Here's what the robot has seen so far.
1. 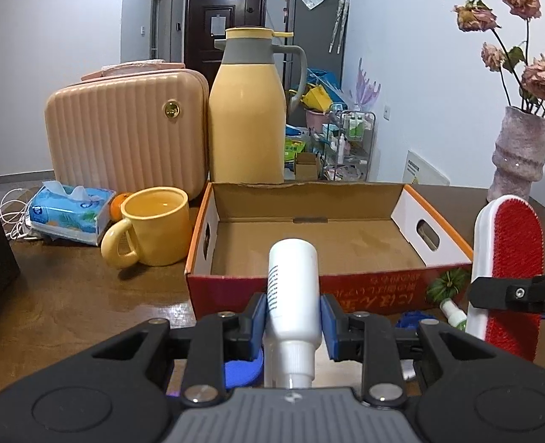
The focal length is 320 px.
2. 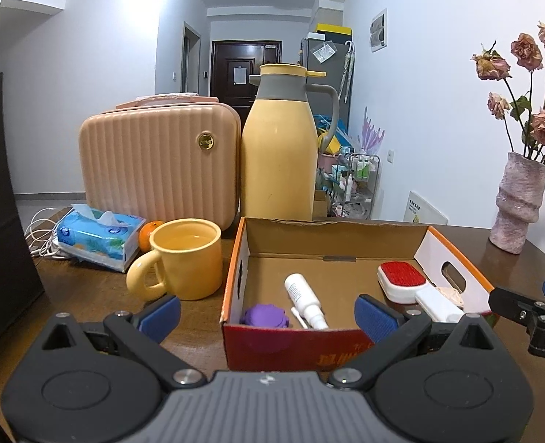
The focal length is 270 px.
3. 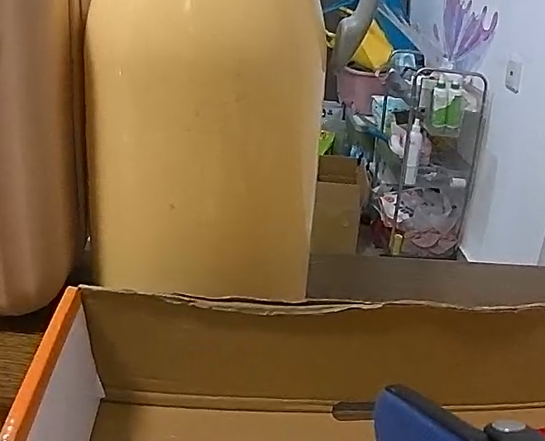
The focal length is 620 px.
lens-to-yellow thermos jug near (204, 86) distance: 30 centimetres
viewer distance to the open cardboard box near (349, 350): 30 centimetres
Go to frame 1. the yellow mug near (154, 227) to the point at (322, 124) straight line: 237 centimetres
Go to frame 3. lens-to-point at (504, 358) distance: 31 centimetres
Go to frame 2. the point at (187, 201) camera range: 46 centimetres
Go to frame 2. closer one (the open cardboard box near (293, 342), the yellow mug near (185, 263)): the open cardboard box
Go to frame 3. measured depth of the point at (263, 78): 31 centimetres
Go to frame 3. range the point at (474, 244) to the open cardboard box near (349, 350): 176 centimetres
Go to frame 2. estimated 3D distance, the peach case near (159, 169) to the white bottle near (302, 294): 31 centimetres
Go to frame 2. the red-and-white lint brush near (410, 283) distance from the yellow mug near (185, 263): 27 centimetres
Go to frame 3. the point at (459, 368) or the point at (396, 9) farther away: the point at (396, 9)
